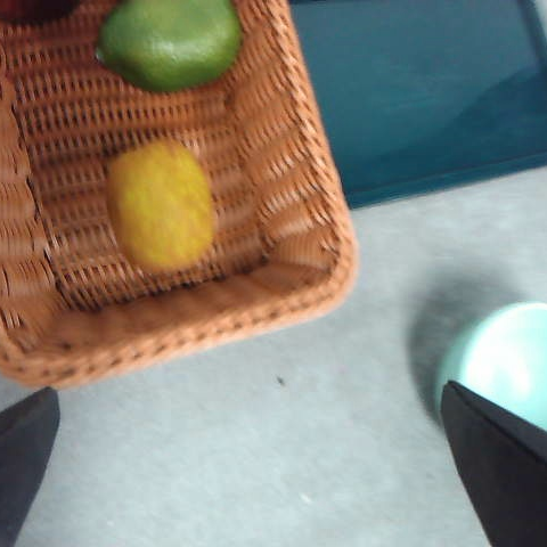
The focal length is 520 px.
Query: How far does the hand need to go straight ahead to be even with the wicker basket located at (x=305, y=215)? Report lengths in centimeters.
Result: 18.5 centimeters more.
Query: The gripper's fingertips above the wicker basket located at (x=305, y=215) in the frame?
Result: No.
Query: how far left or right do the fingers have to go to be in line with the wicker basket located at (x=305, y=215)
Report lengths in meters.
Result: Just about 0.029 meters right.
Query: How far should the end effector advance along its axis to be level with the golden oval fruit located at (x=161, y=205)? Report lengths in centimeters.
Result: About 15.8 centimeters along the axis.
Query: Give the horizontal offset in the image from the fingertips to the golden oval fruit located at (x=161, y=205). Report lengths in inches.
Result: 1.9 inches left.
